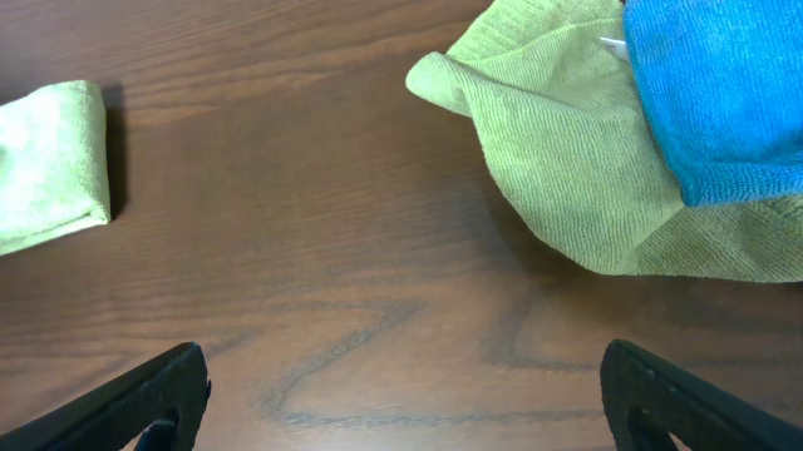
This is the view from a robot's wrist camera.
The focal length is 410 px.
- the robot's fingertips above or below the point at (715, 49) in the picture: below
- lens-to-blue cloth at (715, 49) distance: 19.5 cm
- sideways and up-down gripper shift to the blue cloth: right: 15.3 cm, up: 6.7 cm
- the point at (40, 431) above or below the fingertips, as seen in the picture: below
